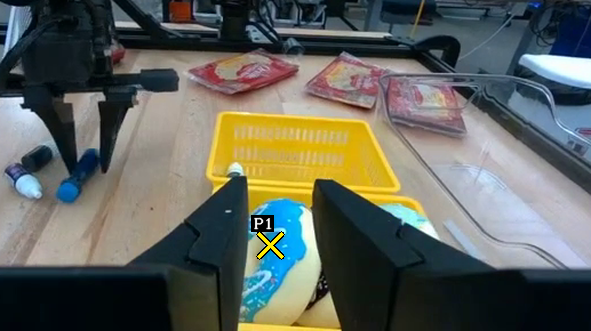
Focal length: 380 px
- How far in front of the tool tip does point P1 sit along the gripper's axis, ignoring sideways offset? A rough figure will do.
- 84 millimeters ahead.
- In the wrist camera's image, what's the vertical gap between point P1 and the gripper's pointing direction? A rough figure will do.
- Estimate: 84 millimeters down.
